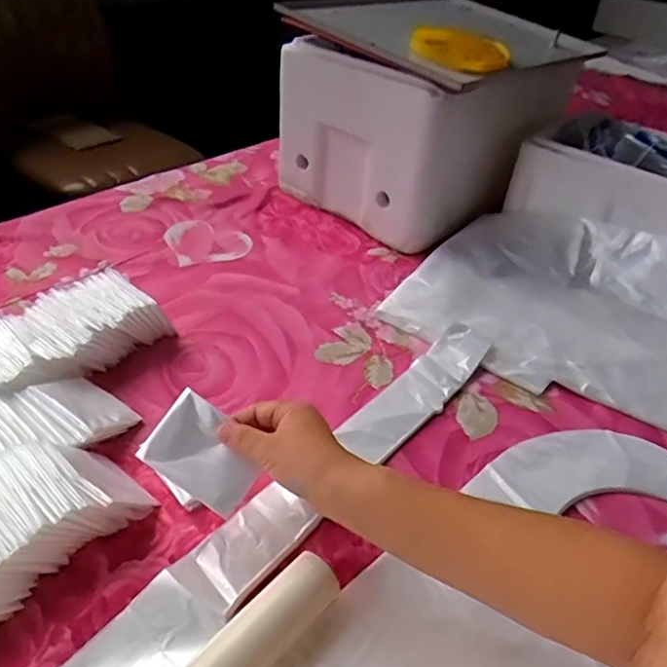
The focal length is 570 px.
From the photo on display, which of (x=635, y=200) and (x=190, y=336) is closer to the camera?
(x=190, y=336)

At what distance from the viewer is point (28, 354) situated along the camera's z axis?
1.741 ft

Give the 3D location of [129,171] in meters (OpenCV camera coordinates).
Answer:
(-0.483, -0.383, 1.351)

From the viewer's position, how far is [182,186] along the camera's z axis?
910mm

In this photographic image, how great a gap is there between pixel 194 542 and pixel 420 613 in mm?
182

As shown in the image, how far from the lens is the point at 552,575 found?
0.340 m

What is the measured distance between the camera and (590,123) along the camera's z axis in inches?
34.34

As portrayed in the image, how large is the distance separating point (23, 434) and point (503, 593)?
39.0cm

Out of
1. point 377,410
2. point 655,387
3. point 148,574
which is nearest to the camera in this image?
point 148,574

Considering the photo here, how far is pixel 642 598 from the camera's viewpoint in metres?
0.317

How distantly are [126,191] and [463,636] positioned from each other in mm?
766

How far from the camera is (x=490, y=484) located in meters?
0.514

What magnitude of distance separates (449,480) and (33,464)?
34.8cm

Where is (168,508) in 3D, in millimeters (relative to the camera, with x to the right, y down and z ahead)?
(-136, 145, 471)

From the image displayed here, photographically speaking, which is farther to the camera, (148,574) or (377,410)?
(377,410)

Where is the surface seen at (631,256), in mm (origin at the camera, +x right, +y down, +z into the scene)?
(393, -102, 750)

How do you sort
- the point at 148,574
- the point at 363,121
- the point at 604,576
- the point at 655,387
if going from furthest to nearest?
1. the point at 363,121
2. the point at 655,387
3. the point at 148,574
4. the point at 604,576

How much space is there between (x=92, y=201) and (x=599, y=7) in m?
2.303

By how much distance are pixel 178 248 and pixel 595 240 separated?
1.866ft

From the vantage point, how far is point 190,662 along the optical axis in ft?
1.246

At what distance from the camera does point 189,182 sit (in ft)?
3.024

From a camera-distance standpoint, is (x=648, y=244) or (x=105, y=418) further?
(x=648, y=244)

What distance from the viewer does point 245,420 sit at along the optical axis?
44.5cm
